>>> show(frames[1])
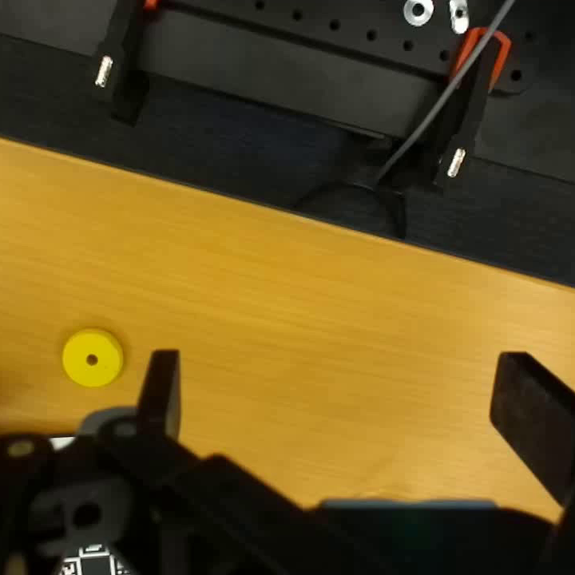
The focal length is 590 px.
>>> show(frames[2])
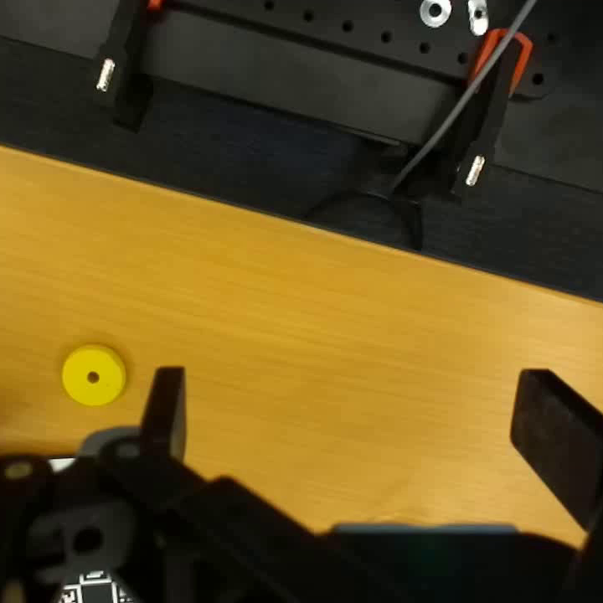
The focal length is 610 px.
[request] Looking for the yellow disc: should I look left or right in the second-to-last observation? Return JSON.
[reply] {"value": "left"}
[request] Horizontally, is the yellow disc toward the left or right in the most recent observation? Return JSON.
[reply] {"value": "left"}
